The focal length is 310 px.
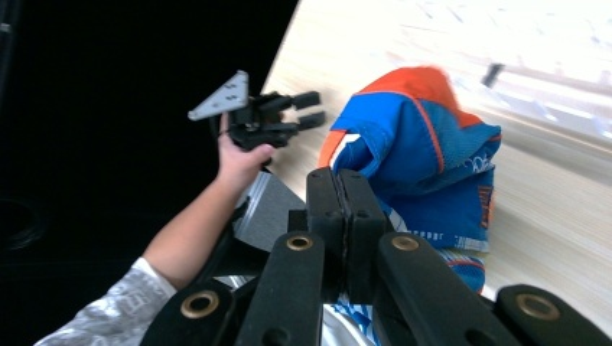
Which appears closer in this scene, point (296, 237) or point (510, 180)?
point (296, 237)

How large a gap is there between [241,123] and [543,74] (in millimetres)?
338

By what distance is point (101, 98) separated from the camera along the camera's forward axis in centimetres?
108.5

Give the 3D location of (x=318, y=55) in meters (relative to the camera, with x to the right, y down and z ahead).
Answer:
(0.022, -0.198, 0.529)

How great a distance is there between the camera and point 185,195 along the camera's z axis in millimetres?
1469

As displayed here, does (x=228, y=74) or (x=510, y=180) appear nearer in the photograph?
(x=510, y=180)

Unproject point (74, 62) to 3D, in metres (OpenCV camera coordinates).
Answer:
(-0.733, -0.350, 0.987)

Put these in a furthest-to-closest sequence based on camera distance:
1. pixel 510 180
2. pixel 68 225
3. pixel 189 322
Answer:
pixel 68 225 > pixel 510 180 > pixel 189 322

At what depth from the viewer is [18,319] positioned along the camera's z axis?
1182mm

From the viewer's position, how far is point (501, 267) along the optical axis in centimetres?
29.5

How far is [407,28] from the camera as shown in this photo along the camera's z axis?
408 millimetres

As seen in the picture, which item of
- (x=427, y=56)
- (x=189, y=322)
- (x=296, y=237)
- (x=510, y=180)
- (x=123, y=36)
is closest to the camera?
(x=189, y=322)

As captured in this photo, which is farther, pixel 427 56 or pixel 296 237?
pixel 427 56

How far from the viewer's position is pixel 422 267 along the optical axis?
64 mm

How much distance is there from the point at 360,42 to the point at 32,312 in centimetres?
153.1

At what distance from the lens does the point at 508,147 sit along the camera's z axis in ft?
0.999

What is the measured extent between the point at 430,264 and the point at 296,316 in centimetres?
3.0

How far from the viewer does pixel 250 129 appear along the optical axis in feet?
1.448

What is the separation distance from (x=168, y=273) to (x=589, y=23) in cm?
60.5

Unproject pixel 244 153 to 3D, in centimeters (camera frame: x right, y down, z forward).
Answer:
(-8.7, -2.7, 44.9)

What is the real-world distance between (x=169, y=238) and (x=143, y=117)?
83.5 centimetres

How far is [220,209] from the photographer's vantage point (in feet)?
1.691

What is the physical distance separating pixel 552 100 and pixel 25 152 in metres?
1.403
